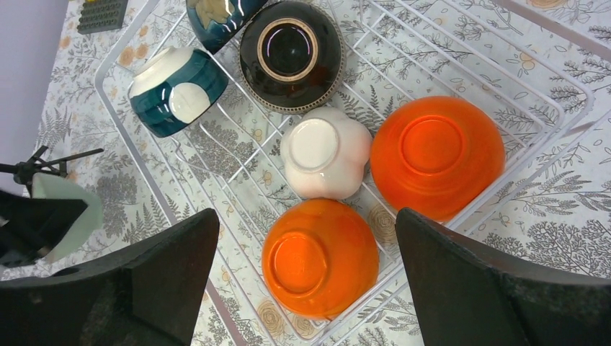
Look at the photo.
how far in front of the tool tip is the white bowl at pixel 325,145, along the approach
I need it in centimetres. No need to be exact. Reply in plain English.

To be level with the white bowl at pixel 325,145, the gripper must still advance 12 cm.

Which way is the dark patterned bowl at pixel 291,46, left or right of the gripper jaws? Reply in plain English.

For alignment with the dark patterned bowl at pixel 291,46, the direction of travel is left.

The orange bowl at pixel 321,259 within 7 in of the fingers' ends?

yes

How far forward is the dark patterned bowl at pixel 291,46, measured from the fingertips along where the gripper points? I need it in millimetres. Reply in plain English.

The remaining forward travel before the fingers are even with the dark patterned bowl at pixel 291,46 is 178 mm.

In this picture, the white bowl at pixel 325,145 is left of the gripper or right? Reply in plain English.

To line up with the white bowl at pixel 325,145, the gripper must shift right.

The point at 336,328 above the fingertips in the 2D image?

No.

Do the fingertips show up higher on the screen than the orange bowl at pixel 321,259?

Yes.

